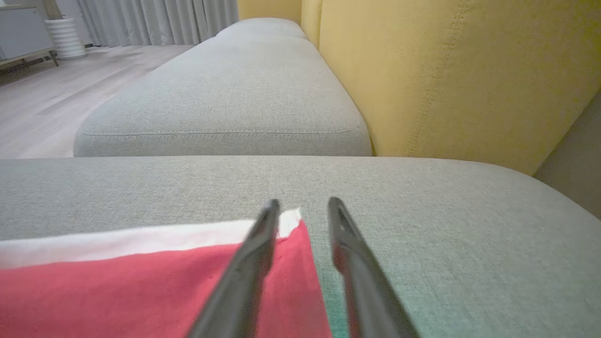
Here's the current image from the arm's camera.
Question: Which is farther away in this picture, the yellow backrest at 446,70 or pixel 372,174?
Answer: The yellow backrest at 446,70

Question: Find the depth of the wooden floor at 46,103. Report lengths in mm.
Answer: ~1384 mm

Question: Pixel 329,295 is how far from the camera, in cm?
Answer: ~13.8 cm

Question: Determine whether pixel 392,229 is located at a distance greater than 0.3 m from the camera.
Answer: No

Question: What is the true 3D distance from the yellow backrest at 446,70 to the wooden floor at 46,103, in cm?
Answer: ~213.7 cm

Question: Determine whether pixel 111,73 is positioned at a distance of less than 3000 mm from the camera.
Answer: Yes

